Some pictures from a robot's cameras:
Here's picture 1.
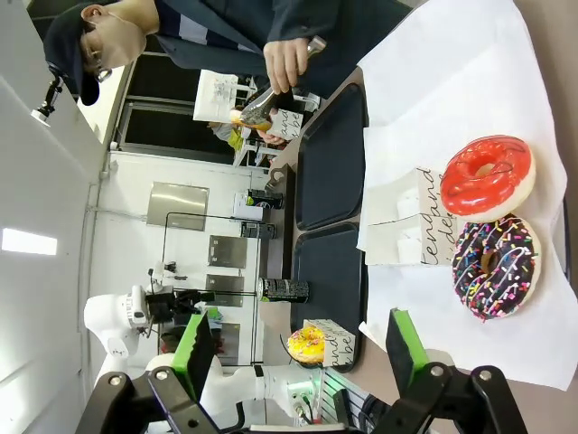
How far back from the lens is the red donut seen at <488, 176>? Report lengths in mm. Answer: 222
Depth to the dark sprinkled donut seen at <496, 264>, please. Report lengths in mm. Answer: 227
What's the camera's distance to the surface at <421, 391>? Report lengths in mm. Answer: 81
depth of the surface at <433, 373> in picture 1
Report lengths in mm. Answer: 89
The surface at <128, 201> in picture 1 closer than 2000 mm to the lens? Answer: no
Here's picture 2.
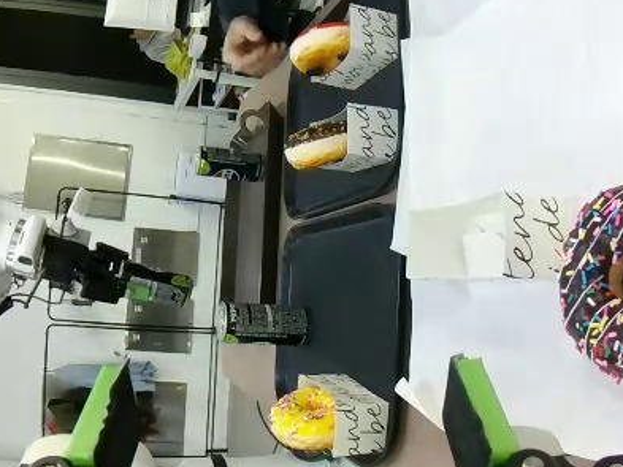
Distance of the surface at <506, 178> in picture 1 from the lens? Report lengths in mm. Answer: 205
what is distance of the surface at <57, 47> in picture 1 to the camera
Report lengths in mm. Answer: 445
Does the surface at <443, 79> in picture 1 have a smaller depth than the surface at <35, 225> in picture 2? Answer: yes
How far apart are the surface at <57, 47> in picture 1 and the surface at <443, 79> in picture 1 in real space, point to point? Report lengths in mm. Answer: 644
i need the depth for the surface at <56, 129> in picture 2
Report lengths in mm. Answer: 3741
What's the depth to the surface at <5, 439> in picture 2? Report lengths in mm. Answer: 3316
